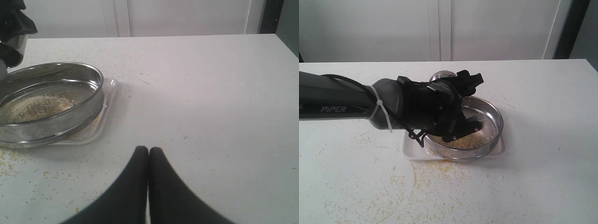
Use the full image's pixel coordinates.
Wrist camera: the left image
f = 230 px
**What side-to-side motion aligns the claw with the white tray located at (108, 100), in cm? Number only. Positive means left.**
+7.3

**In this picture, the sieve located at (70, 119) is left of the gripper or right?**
left

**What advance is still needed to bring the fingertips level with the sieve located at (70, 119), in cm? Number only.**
21.2

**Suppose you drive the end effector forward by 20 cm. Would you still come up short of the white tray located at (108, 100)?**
yep

